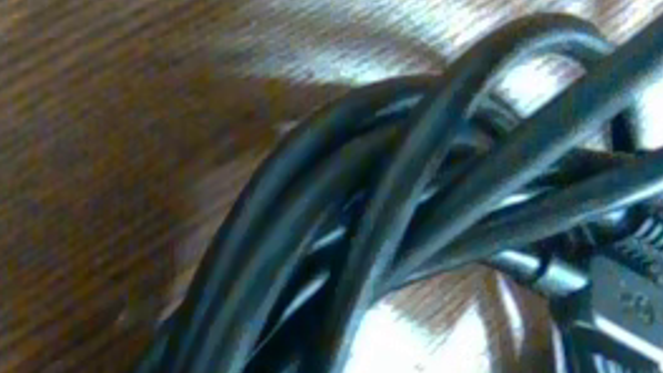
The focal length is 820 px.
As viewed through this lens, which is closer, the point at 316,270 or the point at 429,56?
the point at 316,270

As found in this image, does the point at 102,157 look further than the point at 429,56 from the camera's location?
No

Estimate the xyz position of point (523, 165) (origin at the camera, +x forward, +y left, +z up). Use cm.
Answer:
(11.6, -2.5, 0.3)

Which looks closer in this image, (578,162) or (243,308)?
(243,308)

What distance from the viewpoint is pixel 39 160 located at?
101 mm

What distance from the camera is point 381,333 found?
0.141 m

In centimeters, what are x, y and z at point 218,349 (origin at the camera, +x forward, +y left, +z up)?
(9.2, 1.3, -1.9)

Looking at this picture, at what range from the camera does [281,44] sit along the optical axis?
12.5 centimetres

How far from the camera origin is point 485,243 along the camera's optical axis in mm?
119

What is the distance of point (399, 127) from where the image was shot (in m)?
0.113

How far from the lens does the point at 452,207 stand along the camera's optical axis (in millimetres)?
113

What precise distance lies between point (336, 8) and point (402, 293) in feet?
0.159

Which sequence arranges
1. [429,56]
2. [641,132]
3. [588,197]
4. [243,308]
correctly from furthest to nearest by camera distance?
[641,132] → [429,56] → [588,197] → [243,308]

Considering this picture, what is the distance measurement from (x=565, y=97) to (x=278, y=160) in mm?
43

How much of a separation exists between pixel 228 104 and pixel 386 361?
0.176 ft

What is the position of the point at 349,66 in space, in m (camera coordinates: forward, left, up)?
(0.133, -0.002, 0.019)

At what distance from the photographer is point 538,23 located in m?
0.130

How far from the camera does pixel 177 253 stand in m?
0.115

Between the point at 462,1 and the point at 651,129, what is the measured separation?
0.192ft

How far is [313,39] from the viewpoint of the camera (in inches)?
5.06

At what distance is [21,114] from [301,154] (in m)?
0.036

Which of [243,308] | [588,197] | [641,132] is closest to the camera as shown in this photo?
[243,308]
